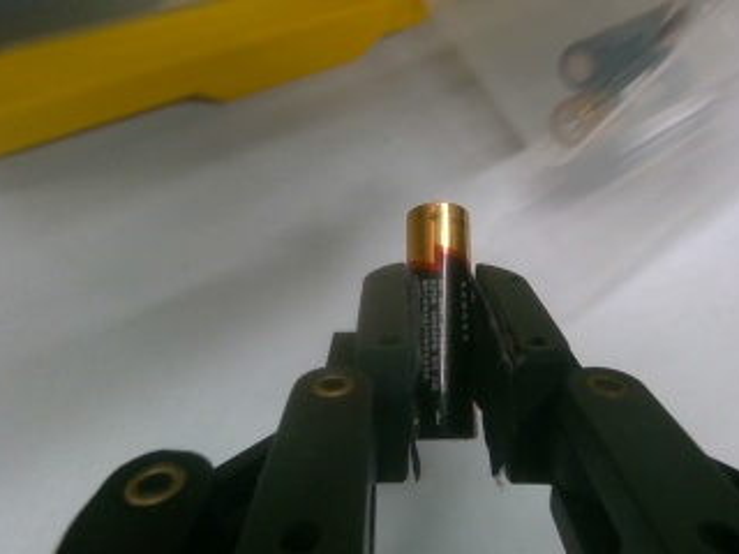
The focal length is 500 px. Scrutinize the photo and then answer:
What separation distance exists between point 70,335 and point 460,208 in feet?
0.333

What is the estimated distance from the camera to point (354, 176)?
0.158 meters

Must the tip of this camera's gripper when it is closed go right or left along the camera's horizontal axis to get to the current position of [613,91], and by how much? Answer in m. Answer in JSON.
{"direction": "right", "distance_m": 0.056}

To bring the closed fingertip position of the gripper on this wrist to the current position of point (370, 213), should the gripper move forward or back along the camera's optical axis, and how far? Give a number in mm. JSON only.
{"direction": "forward", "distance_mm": 42}

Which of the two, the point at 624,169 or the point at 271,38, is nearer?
the point at 271,38

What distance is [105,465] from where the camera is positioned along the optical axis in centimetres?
11.9

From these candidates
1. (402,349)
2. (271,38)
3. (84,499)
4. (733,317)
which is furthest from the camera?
(733,317)

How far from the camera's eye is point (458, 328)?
90 millimetres

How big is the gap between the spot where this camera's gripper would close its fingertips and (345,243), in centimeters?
4.6

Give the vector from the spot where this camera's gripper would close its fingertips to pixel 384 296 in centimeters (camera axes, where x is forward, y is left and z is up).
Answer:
(-2.4, 1.2, 0.4)

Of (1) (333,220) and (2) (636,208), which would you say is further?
(2) (636,208)

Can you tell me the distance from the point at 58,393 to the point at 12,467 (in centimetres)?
1.8

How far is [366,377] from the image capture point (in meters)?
0.073

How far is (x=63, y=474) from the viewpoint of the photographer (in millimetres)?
117

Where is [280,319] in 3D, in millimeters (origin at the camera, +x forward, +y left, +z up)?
(139, 24, -12)

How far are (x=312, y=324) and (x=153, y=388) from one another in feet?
0.141

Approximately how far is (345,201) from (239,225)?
0.106ft

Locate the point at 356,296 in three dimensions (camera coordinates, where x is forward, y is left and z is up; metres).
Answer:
(0.145, 0.003, -0.006)

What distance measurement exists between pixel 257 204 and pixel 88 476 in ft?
0.265

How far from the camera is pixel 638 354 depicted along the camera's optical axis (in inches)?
6.10

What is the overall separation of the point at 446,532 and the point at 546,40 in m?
0.180

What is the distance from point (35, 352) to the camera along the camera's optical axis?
0.410 feet

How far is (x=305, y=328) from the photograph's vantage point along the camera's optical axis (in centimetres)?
13.9

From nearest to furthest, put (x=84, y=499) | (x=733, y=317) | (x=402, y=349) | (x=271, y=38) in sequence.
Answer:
(x=402, y=349) < (x=84, y=499) < (x=271, y=38) < (x=733, y=317)

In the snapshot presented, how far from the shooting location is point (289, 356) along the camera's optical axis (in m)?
0.136

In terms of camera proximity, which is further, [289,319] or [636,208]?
[636,208]

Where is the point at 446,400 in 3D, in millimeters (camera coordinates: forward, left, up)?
(86, -13, -21)
